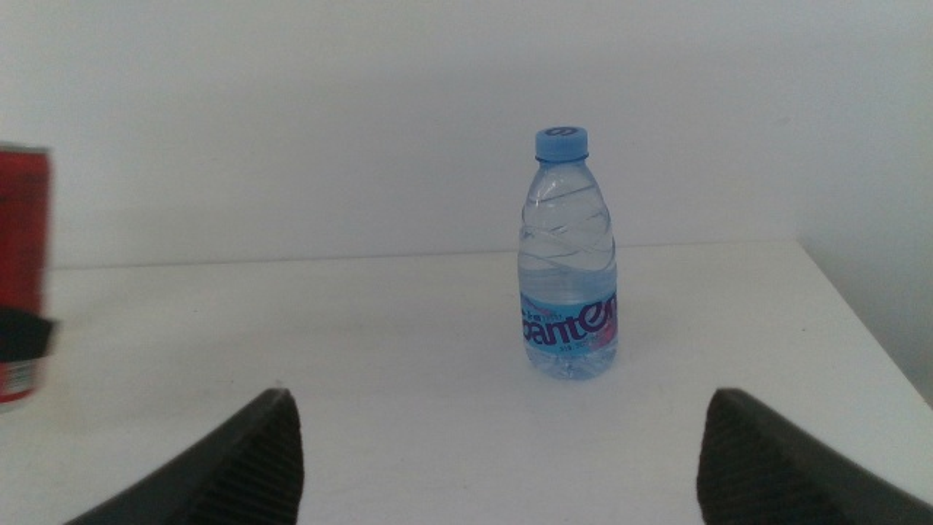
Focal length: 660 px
### How big is the gap between the gripper tips and the red can seen at [24, 161]? (Unit: meters) Tell me briefly.
Looks like 0.362 meters.

